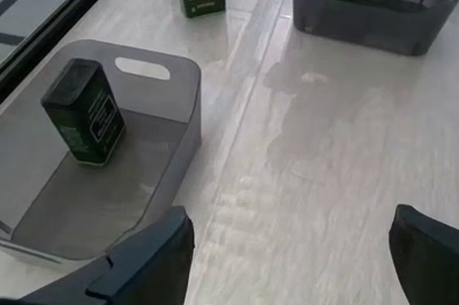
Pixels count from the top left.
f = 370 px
So, is the grey tray at pixel (53, 208) currently right of my fingers? Answer yes or no.
No.
Which side of the dark green carton at pixel (80, 104) are the jaws on in the picture, left or right?
Right.
